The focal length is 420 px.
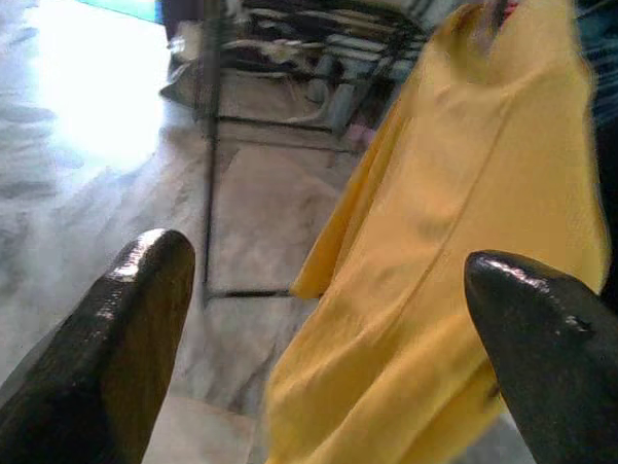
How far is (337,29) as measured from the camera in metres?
1.179

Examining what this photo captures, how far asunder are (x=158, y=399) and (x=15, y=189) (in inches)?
42.00

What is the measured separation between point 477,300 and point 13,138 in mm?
1253

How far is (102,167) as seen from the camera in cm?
104.5

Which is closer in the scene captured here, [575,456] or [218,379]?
[575,456]

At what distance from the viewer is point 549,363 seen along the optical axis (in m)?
0.069

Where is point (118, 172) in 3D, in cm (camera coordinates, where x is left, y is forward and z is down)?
(48.6, 104.7, -15.2)

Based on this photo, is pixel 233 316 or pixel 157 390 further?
pixel 233 316

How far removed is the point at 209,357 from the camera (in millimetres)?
781

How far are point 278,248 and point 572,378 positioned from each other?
0.943 m

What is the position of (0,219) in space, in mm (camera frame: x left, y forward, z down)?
(658, 868, -26)

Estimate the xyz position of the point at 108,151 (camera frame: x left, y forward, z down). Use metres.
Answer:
(0.535, 1.093, -0.214)

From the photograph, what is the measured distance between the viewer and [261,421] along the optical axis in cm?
72.3

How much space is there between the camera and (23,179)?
949 millimetres

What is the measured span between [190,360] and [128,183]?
19.84 inches

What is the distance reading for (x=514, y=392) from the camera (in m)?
0.080

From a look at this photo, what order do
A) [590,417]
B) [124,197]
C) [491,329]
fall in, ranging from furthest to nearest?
[124,197]
[491,329]
[590,417]

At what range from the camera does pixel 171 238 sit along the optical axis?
0.303 ft

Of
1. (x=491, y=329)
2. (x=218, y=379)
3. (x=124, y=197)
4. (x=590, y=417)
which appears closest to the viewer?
(x=590, y=417)

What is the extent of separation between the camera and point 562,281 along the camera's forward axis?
75mm

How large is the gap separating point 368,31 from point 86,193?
0.861 m

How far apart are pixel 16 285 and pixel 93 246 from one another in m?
0.154

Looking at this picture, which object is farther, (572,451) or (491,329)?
(491,329)
